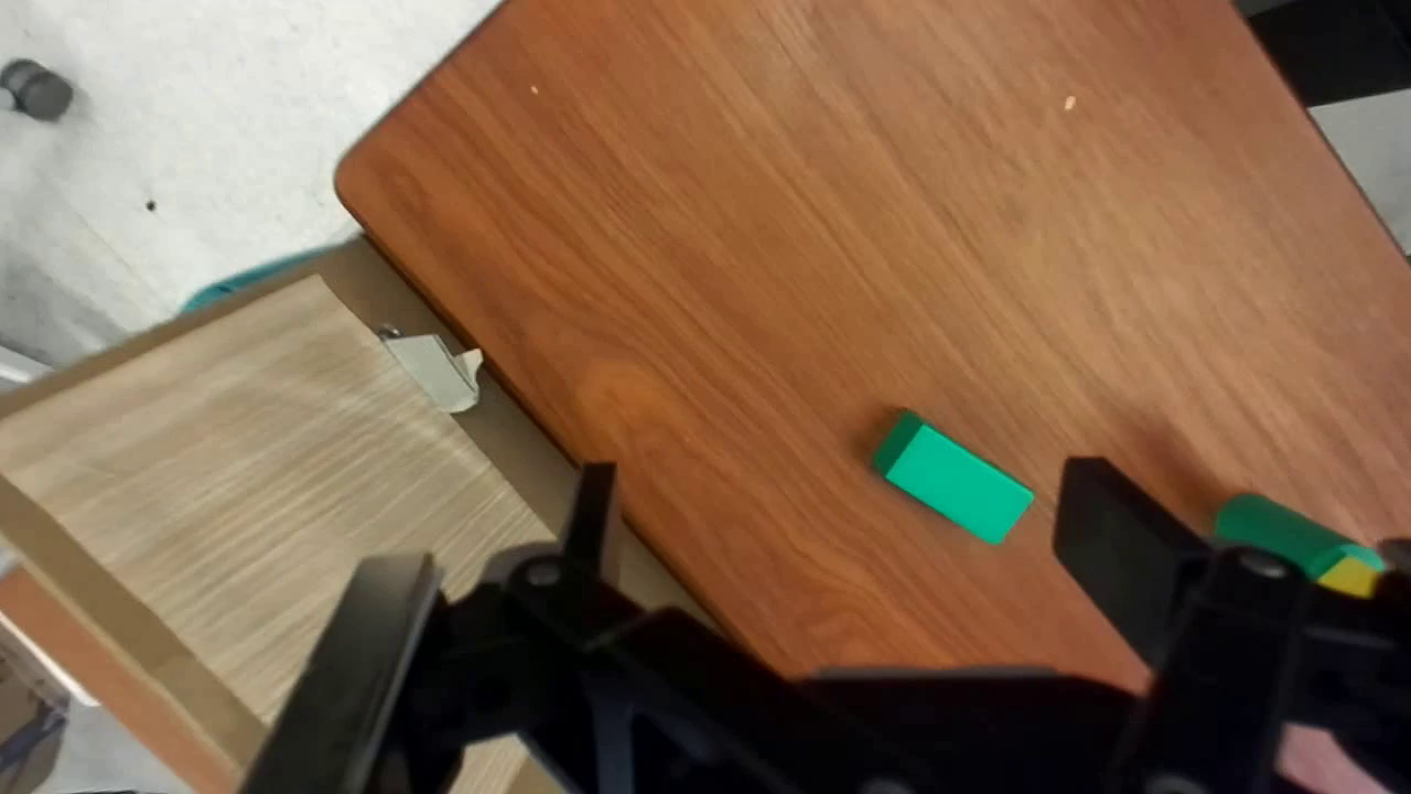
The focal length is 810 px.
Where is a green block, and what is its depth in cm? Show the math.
Position in the image: (923, 461)
Edge pixels: (886, 437), (1015, 522)
Span in the image = √((1015 - 886)² + (522 - 437)²) = 154 px
True span ≈ 6.9 cm
Depth = focal length × true span / span in the image = 810 × 6.9 / 154 = 36.3 cm
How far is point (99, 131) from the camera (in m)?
1.237
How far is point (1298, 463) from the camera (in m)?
0.388
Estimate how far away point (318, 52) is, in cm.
119.3
